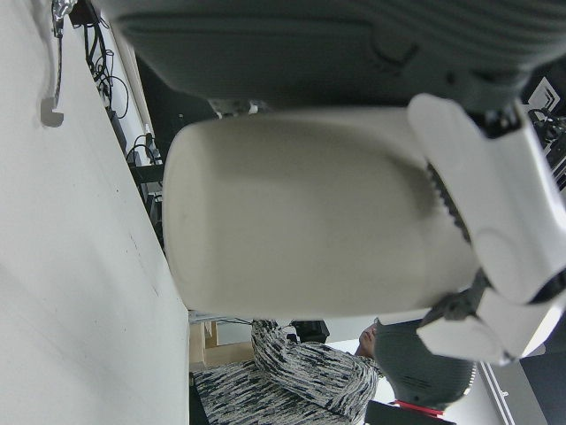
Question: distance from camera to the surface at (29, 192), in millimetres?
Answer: approximately 396 mm

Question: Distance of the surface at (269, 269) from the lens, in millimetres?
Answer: approximately 104 mm

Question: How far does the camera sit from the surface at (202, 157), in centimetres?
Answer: approximately 10 cm

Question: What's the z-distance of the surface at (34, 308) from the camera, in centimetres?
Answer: approximately 39 cm

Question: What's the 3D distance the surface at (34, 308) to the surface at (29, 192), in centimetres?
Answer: approximately 11 cm

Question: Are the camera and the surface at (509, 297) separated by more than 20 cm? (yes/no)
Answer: no

